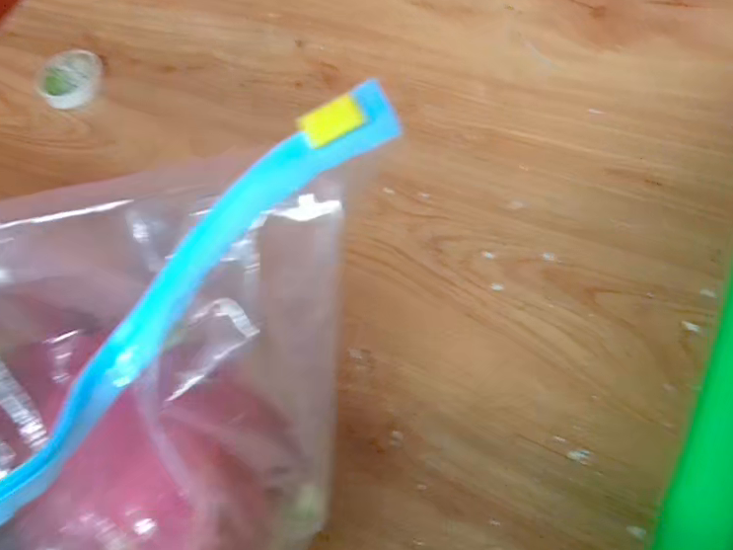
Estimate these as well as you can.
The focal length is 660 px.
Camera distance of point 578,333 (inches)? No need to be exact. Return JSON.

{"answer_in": 13}

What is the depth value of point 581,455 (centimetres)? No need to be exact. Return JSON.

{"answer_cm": 30}

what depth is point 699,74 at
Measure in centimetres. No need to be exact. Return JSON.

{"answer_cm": 40}

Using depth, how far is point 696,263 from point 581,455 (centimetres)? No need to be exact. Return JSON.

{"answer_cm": 11}

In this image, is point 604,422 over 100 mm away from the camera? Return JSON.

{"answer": true}

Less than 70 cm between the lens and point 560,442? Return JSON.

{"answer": true}

